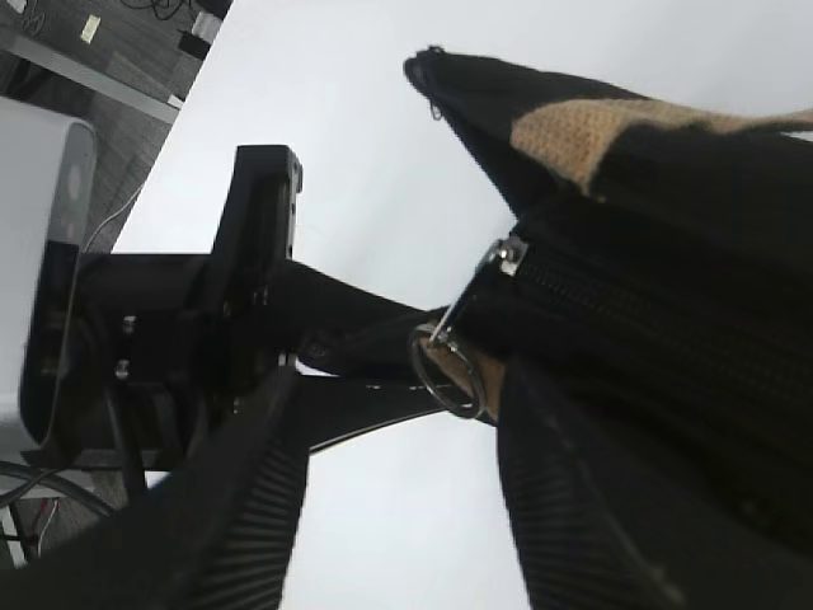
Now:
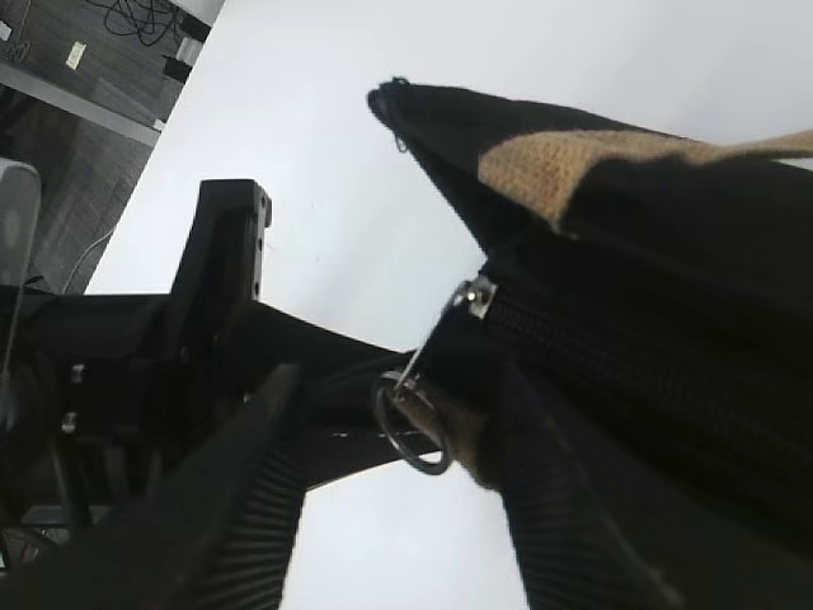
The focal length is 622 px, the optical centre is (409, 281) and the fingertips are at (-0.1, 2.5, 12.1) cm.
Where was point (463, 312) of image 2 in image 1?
[495, 269]
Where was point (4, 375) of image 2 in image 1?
[67, 324]
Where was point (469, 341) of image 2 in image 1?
[499, 296]
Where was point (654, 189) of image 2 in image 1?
[680, 155]
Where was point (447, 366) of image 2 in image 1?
[477, 319]
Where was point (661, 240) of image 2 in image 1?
[686, 204]
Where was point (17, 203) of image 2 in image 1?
[79, 159]
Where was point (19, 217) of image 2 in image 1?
[80, 173]
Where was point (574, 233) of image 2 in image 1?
[602, 195]
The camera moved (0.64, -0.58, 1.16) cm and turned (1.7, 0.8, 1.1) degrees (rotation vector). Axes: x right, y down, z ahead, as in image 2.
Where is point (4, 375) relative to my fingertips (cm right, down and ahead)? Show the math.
Match in image 1: (67, 324)
Lens distortion: small
Corrected for the turn = (67, 324) rotated by (-1.7, -0.8, -1.1) degrees = (56, 350)
Shift in x = 56 - 4 = 52 px
Pixels from centre = 56 - 409 = -353 px
Depth = (focal length * move right - pixels from centre * move ahead) / shift = (622 * 0.64 - (-353) * 1.16) / 52 = (398.08 - (-409.48)) / 52 = 807.56 / 52 = 15.5 cm
Right of the camera = (x - centre x) * depth / focal length = (4 - 409) * 15.5 / 622 = -10.1 cm
Down from the camera = (y - centre y) * depth / focal length = (375 - 281) * 15.5 / 622 = 2.3 cm
Offset = (right, down, depth) - fingertips = (-10.1, 2.3, 15.5) - (-0.1, 2.5, 12.1) = (-10.0, -0.2, 3.4) cm
Between the fingers? no
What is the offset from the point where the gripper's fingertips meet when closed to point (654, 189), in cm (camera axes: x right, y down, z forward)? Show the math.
Match in image 1: (680, 155)
Lens distortion: small
Corrected for the turn = (680, 155) rotated by (-1.7, -0.8, -1.1) degrees = (666, 170)
Shift in y = 170 - 189 = -19 px
Pixels from centre = 170 - 281 = -111 px
Depth = (focal length * move down - pixels from centre * move ahead) / shift = (622 * (-0.58) - (-111) * 1.16) / (-19) = (-360.76 - (-128.76)) / (-19) = -232 / (-19) = 12.2 cm
Right of the camera = (x - centre x) * depth / focal length = (654 - 409) * 12.2 / 622 = 4.8 cm
Down from the camera = (y - centre y) * depth / focal length = (189 - 281) * 12.2 / 622 = -1.8 cm
Offset = (right, down, depth) - fingertips = (4.8, -1.8, 12.2) - (-0.1, 2.5, 12.1) = (4.9, -4.3, 0.1) cm
Between the fingers? no
